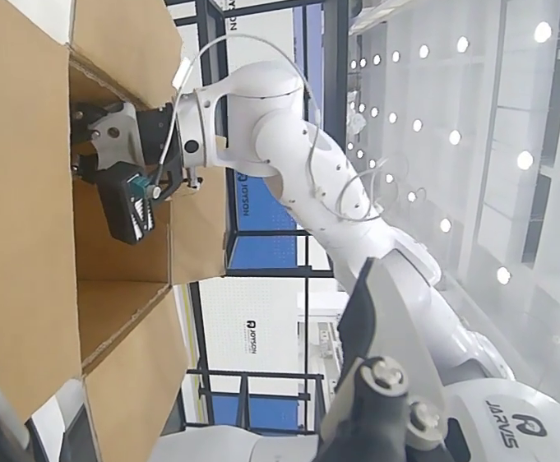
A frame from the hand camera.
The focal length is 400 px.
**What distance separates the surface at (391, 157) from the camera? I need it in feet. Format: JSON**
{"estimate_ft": 22.2}

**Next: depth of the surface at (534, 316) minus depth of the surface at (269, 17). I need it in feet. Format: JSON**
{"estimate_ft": 6.7}

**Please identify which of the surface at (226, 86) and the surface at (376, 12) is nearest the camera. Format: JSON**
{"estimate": "surface at (226, 86)"}

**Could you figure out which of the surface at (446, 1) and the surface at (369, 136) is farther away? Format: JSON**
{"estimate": "surface at (369, 136)"}

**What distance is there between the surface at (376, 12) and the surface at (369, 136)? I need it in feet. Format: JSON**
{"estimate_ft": 5.7}

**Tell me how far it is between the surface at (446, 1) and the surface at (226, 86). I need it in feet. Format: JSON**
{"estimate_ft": 20.7}

